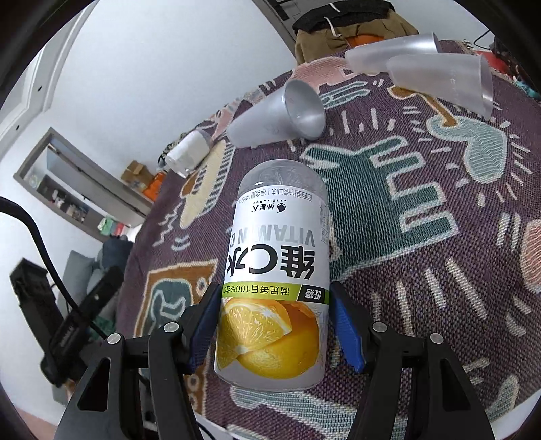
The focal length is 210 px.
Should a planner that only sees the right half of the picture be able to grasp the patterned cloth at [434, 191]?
yes
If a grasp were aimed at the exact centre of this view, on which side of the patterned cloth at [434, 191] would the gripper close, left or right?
left
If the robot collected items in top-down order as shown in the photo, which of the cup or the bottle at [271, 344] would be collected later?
the bottle
